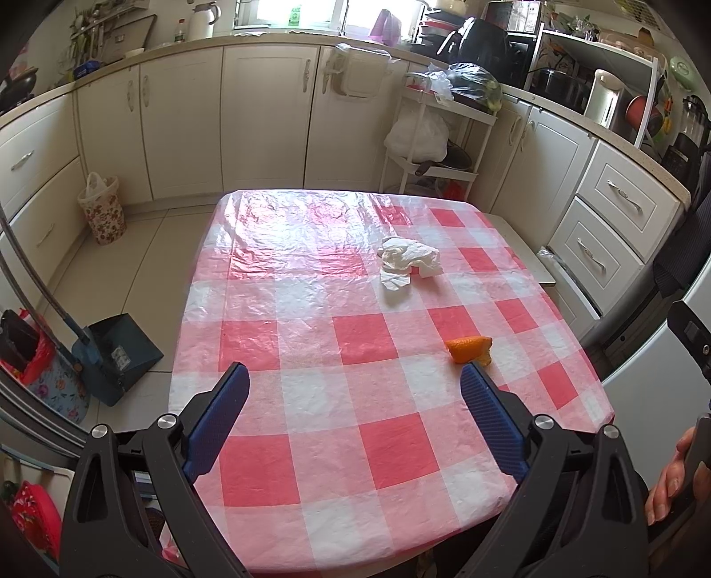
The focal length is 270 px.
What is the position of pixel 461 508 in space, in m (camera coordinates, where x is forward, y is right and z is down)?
(0.151, 0.085, 0.172)

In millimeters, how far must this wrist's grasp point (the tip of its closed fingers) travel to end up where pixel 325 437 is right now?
99

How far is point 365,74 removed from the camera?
2.437 ft

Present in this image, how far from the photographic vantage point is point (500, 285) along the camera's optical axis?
1.181 feet

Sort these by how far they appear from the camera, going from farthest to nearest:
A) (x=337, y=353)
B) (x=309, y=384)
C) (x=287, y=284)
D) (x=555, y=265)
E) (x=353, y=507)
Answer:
(x=555, y=265) → (x=287, y=284) → (x=337, y=353) → (x=309, y=384) → (x=353, y=507)

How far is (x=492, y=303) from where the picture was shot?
330 millimetres

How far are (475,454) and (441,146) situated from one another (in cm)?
97.9

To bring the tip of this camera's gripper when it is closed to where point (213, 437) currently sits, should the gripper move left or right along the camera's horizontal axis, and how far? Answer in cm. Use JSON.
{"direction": "left", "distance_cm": 4.8}

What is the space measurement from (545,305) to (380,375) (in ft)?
0.98

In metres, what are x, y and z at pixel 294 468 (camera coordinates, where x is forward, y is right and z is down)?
(0.165, -0.043, 0.129)

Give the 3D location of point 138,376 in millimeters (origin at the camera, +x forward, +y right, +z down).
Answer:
(537, -572, 232)

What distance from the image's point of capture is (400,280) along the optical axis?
1.048 ft

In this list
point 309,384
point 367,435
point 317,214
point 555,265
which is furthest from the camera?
point 555,265

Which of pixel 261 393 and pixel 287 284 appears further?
pixel 287 284

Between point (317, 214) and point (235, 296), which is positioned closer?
point (235, 296)

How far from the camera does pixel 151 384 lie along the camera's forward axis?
543 millimetres

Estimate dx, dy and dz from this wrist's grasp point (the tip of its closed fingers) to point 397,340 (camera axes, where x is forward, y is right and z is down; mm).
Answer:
(137, 44, 16)

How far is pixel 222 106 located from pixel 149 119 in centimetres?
32.9

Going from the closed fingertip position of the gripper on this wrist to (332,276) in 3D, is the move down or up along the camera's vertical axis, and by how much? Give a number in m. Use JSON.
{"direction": "up", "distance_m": 0.050}

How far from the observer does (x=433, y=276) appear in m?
0.35

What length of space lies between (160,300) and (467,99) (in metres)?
1.27

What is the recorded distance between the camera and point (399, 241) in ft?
1.20

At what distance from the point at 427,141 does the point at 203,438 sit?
1.02 meters

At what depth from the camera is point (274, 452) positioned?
17.0cm

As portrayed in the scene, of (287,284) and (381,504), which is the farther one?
(287,284)

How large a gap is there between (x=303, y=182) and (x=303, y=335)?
1048 millimetres

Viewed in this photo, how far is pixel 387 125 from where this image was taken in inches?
39.14
